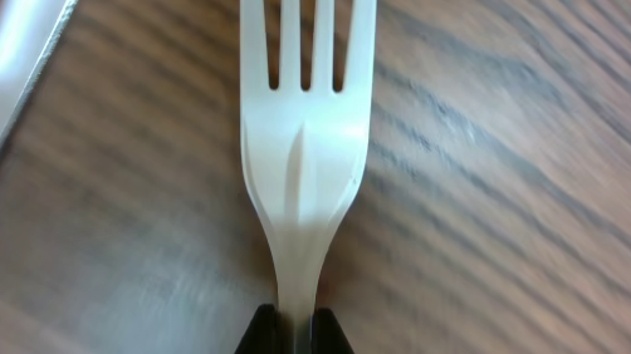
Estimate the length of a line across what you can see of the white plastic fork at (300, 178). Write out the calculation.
Physical span ≈ 2.6 cm
Edges: (245, 178), (361, 178)
Span in the image = 361 − 245 = 116 px
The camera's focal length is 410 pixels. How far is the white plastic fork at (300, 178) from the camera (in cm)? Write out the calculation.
Distance from the camera = focal length × physical span / span in the image = 410 × 2.6 / 116 = 9.2 cm
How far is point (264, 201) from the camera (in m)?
0.093
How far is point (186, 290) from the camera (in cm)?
10.4
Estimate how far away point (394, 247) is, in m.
0.100
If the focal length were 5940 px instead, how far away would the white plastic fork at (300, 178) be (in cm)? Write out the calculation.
Distance from the camera = focal length × physical span / span in the image = 5940 × 2.6 / 116 = 133.1 cm
